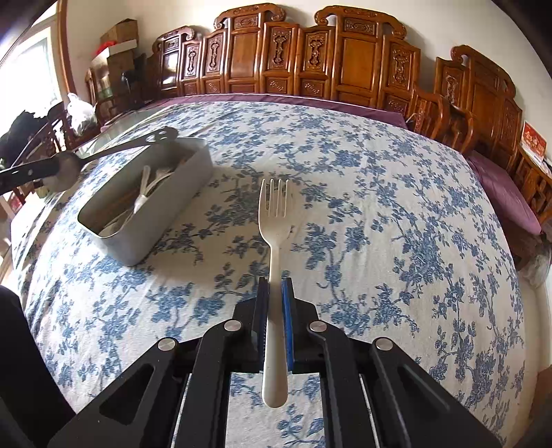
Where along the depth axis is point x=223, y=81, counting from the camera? About 115 cm.
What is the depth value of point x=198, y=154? 26 cm or so.
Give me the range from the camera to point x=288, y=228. About 15 cm.
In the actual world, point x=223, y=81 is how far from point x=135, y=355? Roughly 154 cm in a straight line.
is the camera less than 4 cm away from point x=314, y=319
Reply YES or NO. NO
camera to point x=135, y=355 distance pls I'd say 14 cm.
